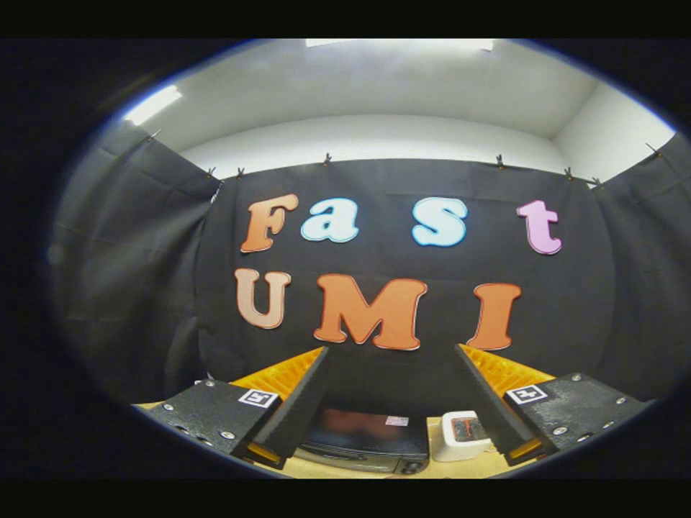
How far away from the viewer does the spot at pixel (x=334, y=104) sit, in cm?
Approximately 184.9 cm.
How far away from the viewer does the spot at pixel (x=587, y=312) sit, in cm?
Approximately 56.1 cm.
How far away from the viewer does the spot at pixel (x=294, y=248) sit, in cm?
Approximately 98.3 cm.
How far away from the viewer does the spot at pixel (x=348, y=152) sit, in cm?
Approximately 183.0 cm.
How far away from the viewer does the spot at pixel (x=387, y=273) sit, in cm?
Approximately 84.2 cm.
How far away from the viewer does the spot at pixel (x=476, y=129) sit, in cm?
Approximately 163.9 cm.
